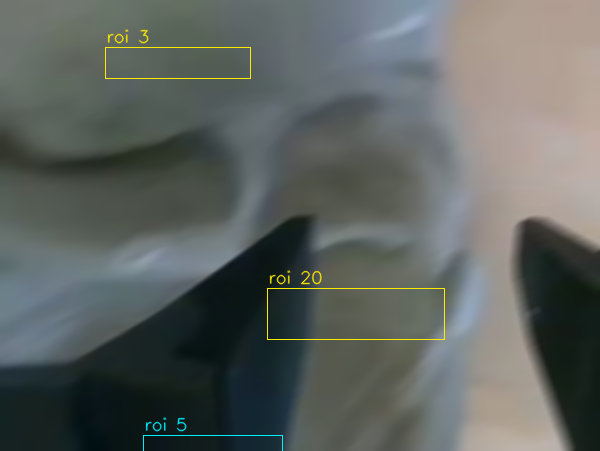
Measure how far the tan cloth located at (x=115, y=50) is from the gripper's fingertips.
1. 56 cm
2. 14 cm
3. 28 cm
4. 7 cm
4.
